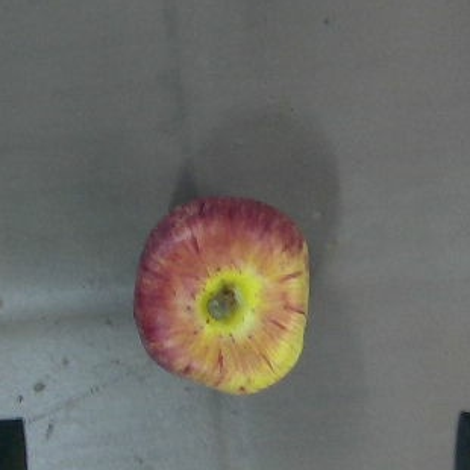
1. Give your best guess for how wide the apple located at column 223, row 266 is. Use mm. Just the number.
57
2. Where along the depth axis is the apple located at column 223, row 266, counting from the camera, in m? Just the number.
0.231
